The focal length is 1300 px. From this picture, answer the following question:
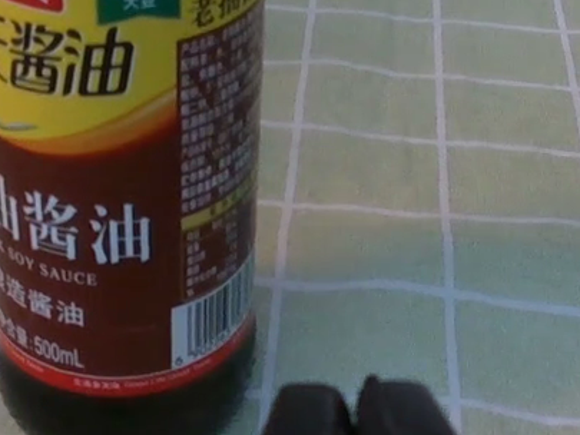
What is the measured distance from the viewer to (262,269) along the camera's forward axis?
382 millimetres

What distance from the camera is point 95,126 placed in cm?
24.3

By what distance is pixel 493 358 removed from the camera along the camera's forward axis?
35.7 cm

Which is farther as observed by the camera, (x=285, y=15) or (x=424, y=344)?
(x=285, y=15)

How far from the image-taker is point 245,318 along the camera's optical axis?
31.2 cm

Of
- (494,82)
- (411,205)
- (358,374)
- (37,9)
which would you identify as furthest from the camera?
(494,82)

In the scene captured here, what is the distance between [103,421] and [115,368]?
1.8cm

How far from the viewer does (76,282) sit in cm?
27.1

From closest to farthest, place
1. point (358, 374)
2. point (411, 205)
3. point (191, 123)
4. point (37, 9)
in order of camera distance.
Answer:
point (37, 9), point (191, 123), point (358, 374), point (411, 205)

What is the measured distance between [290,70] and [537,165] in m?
0.098

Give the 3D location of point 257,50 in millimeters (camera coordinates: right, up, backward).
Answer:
(-7, 34, -260)

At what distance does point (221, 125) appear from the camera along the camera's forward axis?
0.257 metres

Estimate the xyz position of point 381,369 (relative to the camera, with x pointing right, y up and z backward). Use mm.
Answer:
(25, -41, -352)

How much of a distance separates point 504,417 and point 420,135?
12.9cm

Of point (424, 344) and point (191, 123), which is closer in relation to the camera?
point (191, 123)

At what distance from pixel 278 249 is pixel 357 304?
3.2 cm

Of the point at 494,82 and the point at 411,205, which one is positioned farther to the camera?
the point at 494,82

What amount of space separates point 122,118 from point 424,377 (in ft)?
0.464

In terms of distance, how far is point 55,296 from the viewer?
0.276m

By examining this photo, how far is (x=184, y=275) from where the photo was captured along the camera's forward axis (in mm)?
278

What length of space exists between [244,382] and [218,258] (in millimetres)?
59

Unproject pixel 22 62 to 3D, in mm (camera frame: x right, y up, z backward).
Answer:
(-49, 28, -235)

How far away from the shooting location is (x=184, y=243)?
0.271 m
